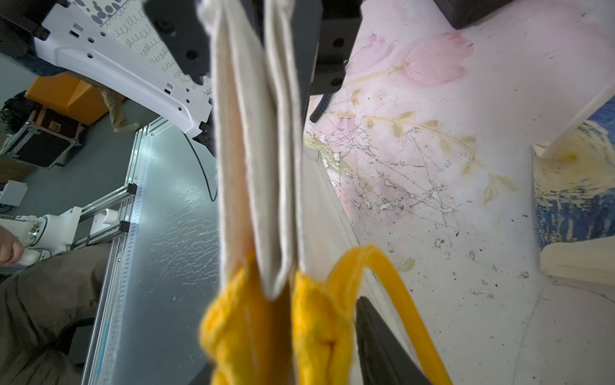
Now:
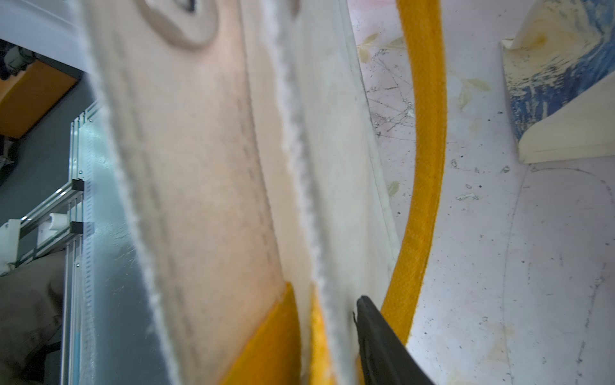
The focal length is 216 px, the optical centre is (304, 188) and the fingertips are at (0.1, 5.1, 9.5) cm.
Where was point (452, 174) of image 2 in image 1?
[468, 265]
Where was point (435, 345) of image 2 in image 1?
out of view
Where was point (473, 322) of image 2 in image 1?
out of view
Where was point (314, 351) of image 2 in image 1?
out of view
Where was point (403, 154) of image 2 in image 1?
[423, 233]
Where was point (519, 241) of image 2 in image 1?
[531, 354]
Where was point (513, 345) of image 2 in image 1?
out of view
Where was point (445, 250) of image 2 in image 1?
[452, 341]
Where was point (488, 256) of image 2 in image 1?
[497, 361]
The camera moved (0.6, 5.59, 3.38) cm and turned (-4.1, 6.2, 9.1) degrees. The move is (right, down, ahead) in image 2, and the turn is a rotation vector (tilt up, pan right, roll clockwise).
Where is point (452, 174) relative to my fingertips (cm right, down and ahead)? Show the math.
Same point in image 1: (468, 265)
Lens distortion: small, but non-square pixels can throw off triangulation
Depth by eye ≈ 26.8 cm
Right of the camera = (x - centre x) · depth / focal length = (452 - 304) · 26.8 / 216 = 18.4 cm
Down from the camera = (y - centre y) · depth / focal length = (174 - 188) · 26.8 / 216 = -1.7 cm
From the fingertips = (right, down, depth) - fingertips = (18.4, -1.7, 26.8) - (0.1, 5.1, 9.5) = (18.3, -6.8, 17.3) cm
Between the fingers? no
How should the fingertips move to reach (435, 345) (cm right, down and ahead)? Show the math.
Same point in image 1: out of view, so can't triangulate
Depth by eye ≈ 24.3 cm
Right of the camera ≈ 14.8 cm
Down from the camera ≈ 16.5 cm
From the fingertips = (right, down, depth) - fingertips = (14.8, 16.5, 24.3) - (0.1, 5.1, 9.5) = (14.7, 11.4, 14.8) cm
Between the fingers? no
